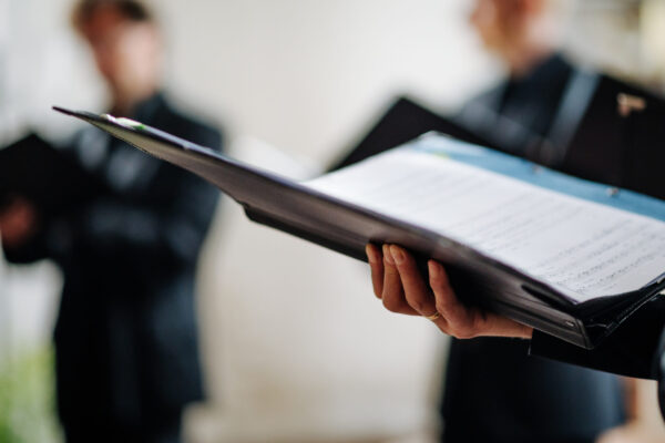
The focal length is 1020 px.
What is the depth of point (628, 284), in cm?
124.0
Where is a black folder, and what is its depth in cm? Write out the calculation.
Location: (405, 132)
Opposite edges: (329, 167), (493, 143)
Size in the image = sqrt((493 - 329)^2 + (167 - 143)^2) = 166 px
Actual size ≈ 25.0 cm
Distance from the camera = focal length * actual size / size in the image = 1020 * 25.0 / 166 = 153.6 cm
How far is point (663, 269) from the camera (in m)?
1.261
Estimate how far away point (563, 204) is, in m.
1.370
